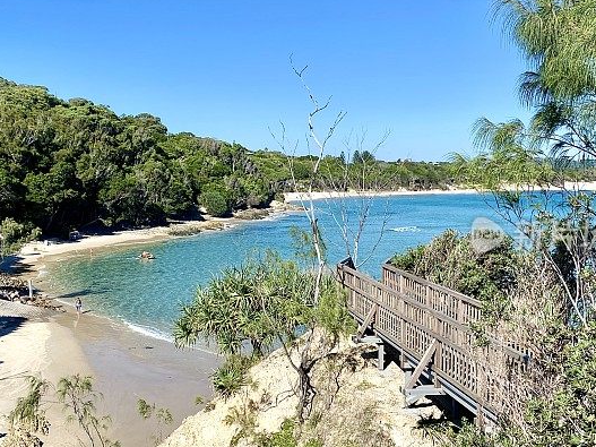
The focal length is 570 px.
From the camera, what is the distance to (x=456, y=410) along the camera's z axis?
991 centimetres

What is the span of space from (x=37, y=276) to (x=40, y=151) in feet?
90.6

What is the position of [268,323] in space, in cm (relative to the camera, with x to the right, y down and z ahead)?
(-71, 238, 1353)

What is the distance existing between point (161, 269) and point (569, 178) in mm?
39897

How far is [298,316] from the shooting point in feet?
40.9

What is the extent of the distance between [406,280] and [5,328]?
23.4 metres

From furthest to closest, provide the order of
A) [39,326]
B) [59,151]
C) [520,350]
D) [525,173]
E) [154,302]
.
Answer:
[59,151] → [154,302] → [39,326] → [525,173] → [520,350]

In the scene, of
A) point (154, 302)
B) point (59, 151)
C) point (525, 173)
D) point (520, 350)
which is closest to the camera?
point (520, 350)

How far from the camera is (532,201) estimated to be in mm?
8794

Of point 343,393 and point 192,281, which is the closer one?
point 343,393

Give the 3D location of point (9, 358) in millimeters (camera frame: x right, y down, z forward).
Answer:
(-12023, 5617, 23074)

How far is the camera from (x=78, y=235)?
212 ft

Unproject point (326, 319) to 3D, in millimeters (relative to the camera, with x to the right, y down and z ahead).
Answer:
(576, 2000, 11829)

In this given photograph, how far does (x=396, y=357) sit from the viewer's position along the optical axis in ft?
40.6

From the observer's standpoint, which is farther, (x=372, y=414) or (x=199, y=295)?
(x=199, y=295)

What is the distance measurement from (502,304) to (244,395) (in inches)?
317

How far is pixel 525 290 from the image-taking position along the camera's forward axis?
8.23 m

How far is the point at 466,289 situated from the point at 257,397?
18.7ft

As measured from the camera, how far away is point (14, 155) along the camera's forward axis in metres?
59.5

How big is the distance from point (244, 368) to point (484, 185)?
903 cm

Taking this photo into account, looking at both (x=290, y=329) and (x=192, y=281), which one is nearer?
(x=290, y=329)

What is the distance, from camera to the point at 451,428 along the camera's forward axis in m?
9.26

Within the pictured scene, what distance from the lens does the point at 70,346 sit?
25.5 m
